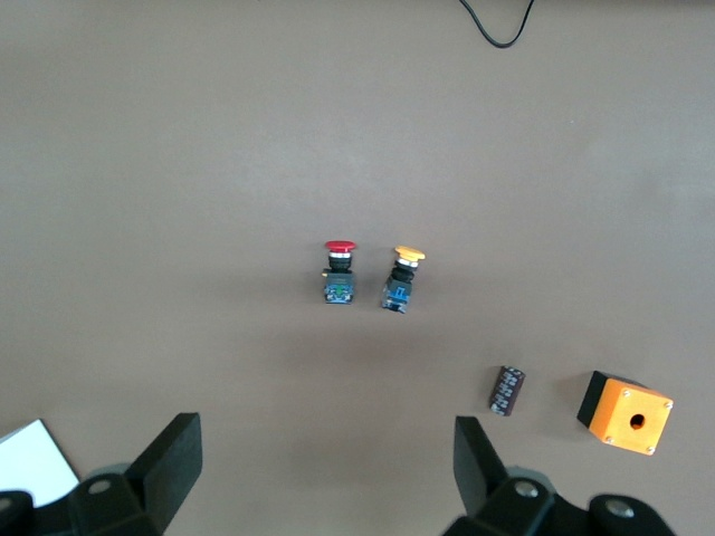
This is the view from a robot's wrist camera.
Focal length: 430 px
- What's the camera's distance to the orange box? A rough figure will do. Tell me briefly.
- Roughly 22 inches.
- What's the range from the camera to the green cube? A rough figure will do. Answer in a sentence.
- I can't tell, because I don't see any green cube.
- Can you see a red-capped button?
- yes
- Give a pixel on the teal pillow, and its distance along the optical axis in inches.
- I can't tell, because I don't see any teal pillow.
